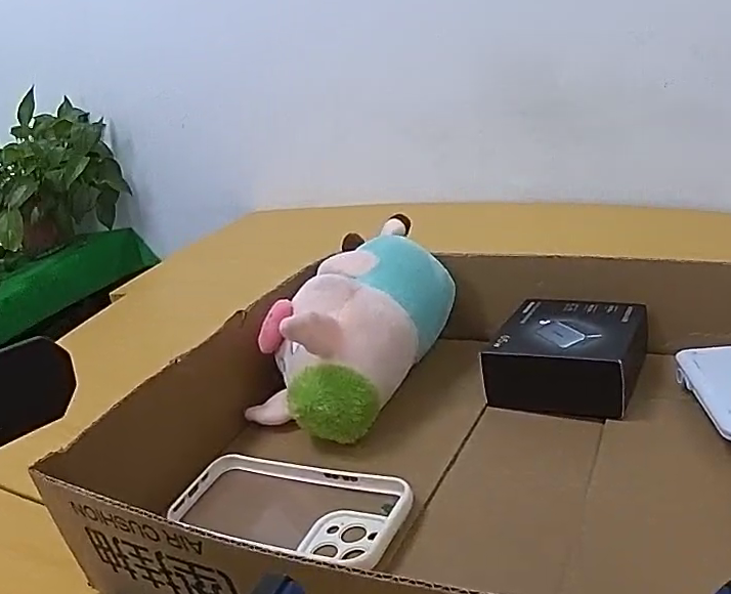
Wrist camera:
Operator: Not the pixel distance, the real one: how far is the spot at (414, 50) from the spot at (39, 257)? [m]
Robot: 0.897 meters
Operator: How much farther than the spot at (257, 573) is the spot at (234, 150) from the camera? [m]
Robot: 0.964 meters
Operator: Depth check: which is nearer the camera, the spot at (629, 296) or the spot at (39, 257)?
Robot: The spot at (629, 296)
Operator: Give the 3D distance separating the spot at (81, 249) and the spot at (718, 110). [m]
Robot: 1.235 meters
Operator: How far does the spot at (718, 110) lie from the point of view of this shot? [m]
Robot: 0.798 meters
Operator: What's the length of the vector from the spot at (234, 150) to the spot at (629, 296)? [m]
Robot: 0.913 meters
